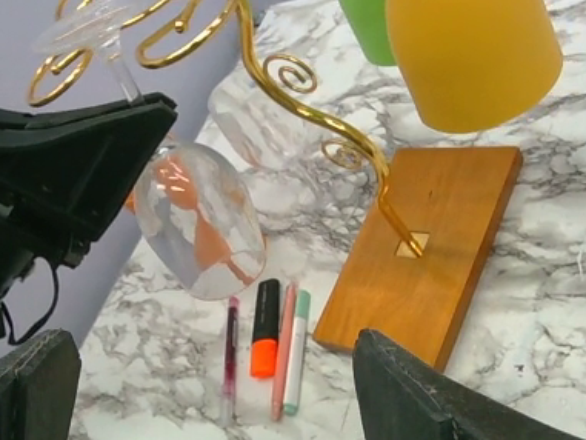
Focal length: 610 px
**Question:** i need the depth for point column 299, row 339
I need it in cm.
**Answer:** roughly 55.9 centimetres

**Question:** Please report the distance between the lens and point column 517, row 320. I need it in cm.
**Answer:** roughly 47.4 centimetres

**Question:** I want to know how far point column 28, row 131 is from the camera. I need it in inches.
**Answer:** roughly 12.3 inches

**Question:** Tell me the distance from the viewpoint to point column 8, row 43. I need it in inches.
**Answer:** roughly 27.5 inches

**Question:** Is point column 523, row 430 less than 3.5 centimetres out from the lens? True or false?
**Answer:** false

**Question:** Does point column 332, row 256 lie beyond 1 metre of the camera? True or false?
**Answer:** false

